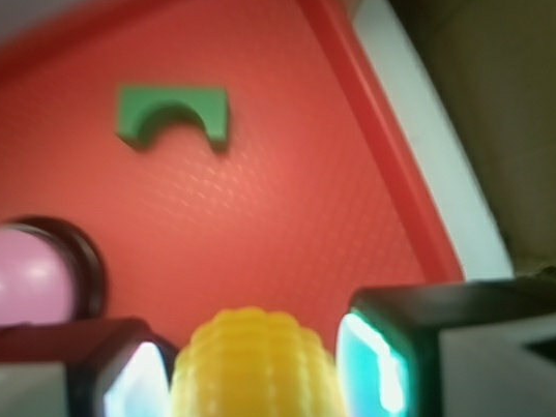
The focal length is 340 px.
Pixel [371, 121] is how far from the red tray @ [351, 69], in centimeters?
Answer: Around 3.7 cm
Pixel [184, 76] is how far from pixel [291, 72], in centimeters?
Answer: Around 7.4 cm
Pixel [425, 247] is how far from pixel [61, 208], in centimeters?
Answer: Around 24.4 cm
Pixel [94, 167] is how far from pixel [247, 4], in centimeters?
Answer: Around 15.7 cm
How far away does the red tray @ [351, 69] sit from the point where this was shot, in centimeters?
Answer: Around 22.9 cm
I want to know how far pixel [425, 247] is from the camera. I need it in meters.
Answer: Around 0.228 m
